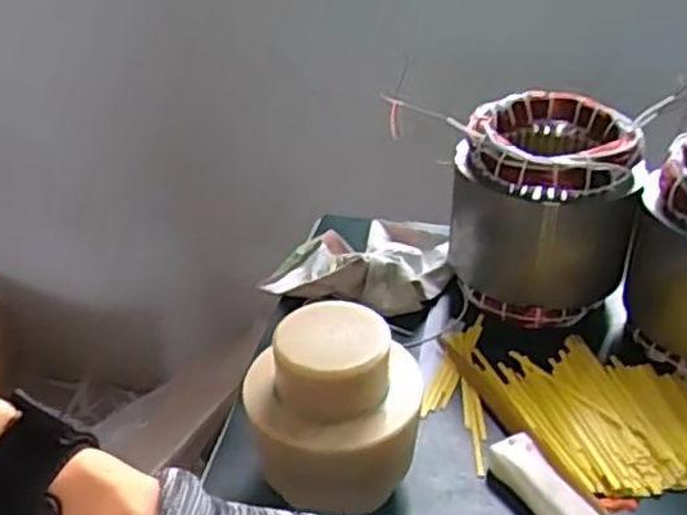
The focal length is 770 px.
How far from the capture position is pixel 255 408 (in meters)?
0.480

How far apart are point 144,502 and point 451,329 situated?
47.2 centimetres

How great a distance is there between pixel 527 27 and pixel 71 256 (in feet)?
3.106

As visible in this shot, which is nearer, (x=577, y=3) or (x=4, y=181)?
(x=577, y=3)

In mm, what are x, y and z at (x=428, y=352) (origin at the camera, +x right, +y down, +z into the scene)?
(72, 81, 653)

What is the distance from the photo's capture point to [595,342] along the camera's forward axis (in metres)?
0.691

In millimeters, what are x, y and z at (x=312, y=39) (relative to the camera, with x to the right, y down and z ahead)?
(-58, -406, 1435)

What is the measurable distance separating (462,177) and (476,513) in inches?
10.60

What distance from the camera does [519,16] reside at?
4.413ft

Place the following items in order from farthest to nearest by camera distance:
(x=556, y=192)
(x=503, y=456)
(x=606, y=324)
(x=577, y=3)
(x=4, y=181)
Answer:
(x=4, y=181) > (x=577, y=3) > (x=606, y=324) > (x=556, y=192) > (x=503, y=456)

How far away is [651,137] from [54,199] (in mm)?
1125

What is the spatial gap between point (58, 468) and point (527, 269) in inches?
19.56

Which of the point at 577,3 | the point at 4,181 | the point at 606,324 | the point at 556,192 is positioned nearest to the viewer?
the point at 556,192

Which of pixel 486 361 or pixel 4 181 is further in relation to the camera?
pixel 4 181

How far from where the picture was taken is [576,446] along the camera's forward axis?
0.549 metres

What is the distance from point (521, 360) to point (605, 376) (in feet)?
0.220

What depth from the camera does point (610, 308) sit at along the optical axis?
26.87 inches

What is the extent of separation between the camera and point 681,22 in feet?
4.365

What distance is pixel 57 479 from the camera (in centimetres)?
22.6

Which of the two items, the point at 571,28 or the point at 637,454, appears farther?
the point at 571,28

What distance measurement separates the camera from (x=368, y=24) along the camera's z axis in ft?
4.577

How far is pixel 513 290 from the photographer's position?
678mm

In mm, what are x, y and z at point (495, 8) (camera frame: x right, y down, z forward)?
(264, -433, 1336)
